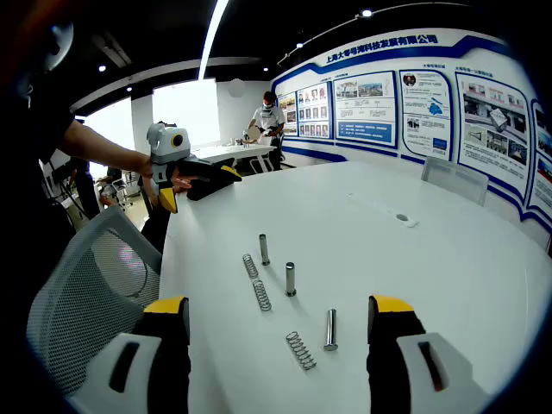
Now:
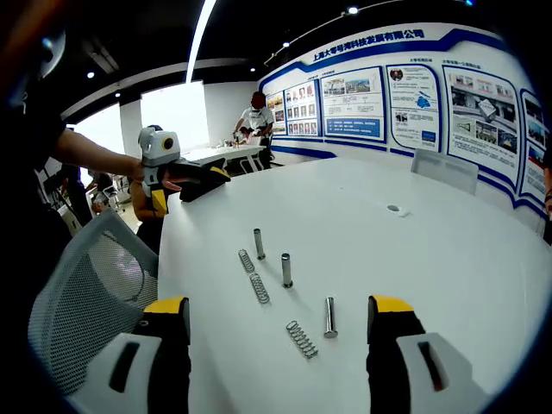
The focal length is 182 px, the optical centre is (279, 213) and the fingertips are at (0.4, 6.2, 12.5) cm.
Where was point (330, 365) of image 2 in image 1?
[329, 376]
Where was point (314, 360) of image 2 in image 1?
[312, 371]
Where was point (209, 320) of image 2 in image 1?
[210, 320]
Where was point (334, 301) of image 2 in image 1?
[337, 313]
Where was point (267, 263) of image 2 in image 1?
[272, 269]
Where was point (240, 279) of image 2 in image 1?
[243, 284]
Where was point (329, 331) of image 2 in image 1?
[329, 344]
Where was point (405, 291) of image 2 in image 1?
[408, 295]
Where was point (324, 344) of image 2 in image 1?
[324, 356]
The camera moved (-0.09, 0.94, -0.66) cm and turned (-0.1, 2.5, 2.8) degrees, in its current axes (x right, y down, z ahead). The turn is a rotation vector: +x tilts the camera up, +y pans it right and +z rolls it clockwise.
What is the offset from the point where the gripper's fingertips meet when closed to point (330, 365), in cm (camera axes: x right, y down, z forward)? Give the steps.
Match in image 1: (329, 376)
Lens distortion: too large to triangulate
Estimated depth ≈ 14.0 cm
Right of the camera ≈ 5.6 cm
Down from the camera ≈ 16.5 cm
Offset = (right, down, depth) - fingertips = (5.6, 16.5, 14.0) - (0.4, 6.2, 12.5) = (5.2, 10.3, 1.5) cm
Between the fingers? no
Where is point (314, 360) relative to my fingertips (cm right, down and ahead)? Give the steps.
Match in image 1: (312, 371)
Lens distortion: too large to triangulate
Estimated depth ≈ 15.0 cm
Right of the camera ≈ 3.9 cm
Down from the camera ≈ 16.2 cm
Offset = (right, down, depth) - fingertips = (3.9, 16.2, 15.0) - (0.4, 6.2, 12.5) = (3.5, 10.0, 2.5) cm
Between the fingers? no
